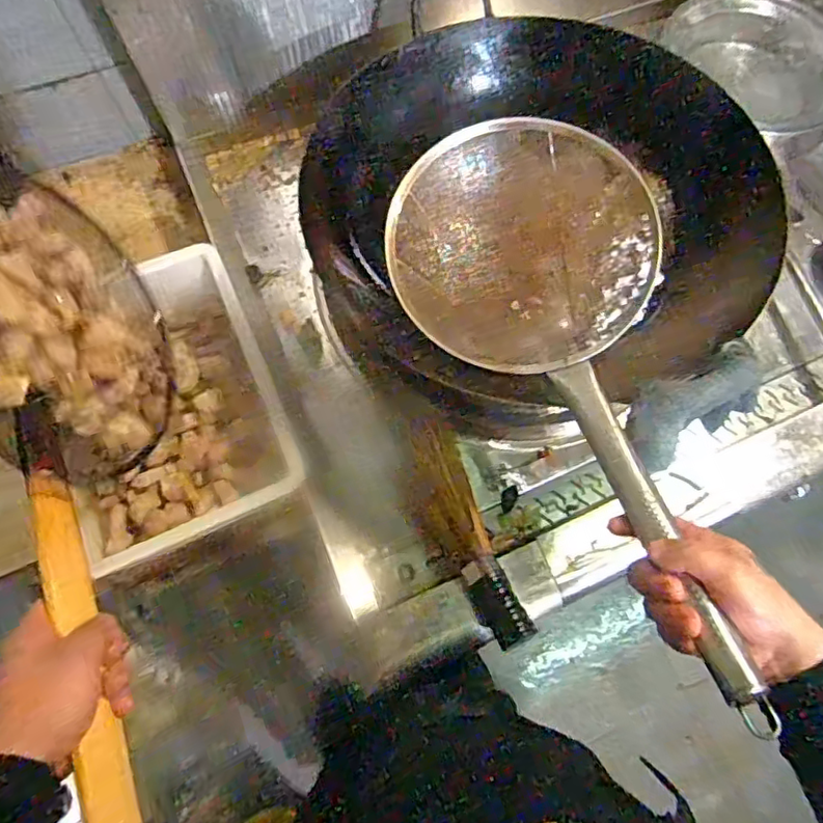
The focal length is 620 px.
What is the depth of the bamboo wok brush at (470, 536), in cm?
68.4
